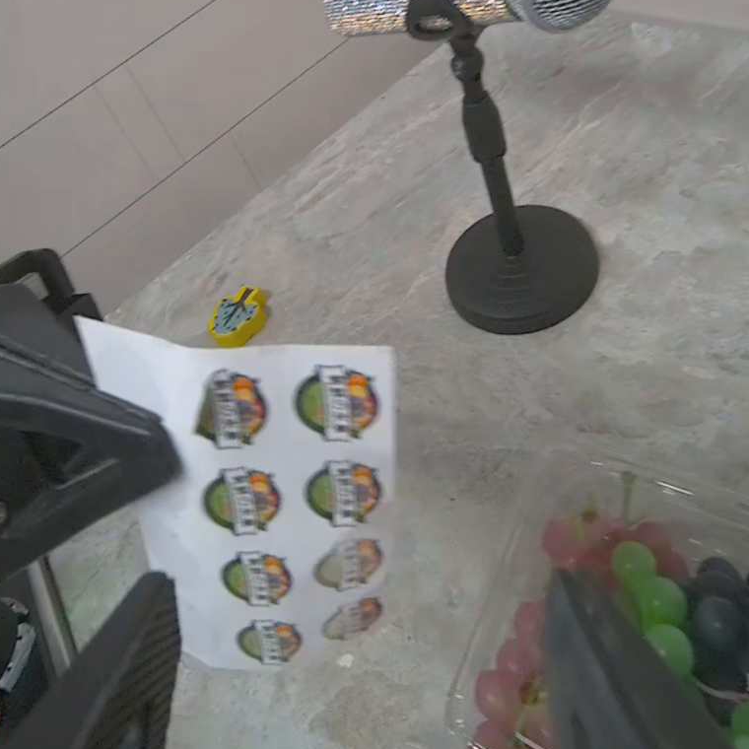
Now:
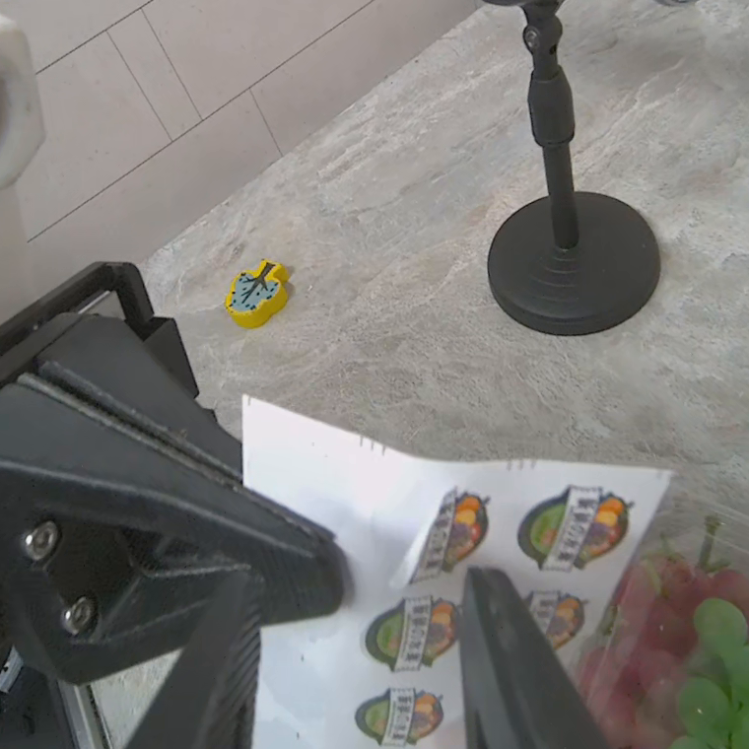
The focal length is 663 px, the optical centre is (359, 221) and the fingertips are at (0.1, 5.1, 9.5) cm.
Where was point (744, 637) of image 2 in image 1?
[652, 571]
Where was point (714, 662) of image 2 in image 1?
[627, 595]
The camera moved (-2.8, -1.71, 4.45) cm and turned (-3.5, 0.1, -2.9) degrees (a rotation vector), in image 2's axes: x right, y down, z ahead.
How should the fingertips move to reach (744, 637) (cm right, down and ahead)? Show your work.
In image 1: (652, 571)
Lens distortion: small
Without the rotation = (652, 571) rotated by (3.5, -0.1, 2.9) degrees = (625, 534)
Disparity in x = 625 - 744 = -119 px
Pixels from centre = 625 - 359 = 266 px
Depth = (focal length * move right - pixels from centre * move ahead) / disparity = (663 * (-2.8) - 266 * 4.45) / (-119) = (-1856.4 - 1183.7) / (-119) = -3040.1 / (-119) = 25.5 cm
Right of the camera ≈ 14.9 cm
Down from the camera ≈ 14.9 cm
Offset = (right, down, depth) - fingertips = (14.9, 14.9, 25.5) - (0.1, 5.1, 9.5) = (14.8, 9.8, 16.0) cm
Between the fingers? no
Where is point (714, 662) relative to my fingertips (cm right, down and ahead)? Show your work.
In image 1: (627, 595)
Lens distortion: small
Without the rotation = (627, 595) rotated by (3.5, -0.1, 2.9) degrees = (599, 556)
Disparity in x = 599 - 714 = -115 px
Pixels from centre = 599 - 359 = 240 px
Depth = (focal length * move right - pixels from centre * move ahead) / disparity = (663 * (-2.8) - 240 * 4.45) / (-115) = (-1856.4 - 1068) / (-115) = -2924.4 / (-115) = 25.4 cm
Right of the camera ≈ 13.6 cm
Down from the camera ≈ 15.7 cm
Offset = (right, down, depth) - fingertips = (13.6, 15.7, 25.4) - (0.1, 5.1, 9.5) = (13.5, 10.6, 15.9) cm
Between the fingers? no
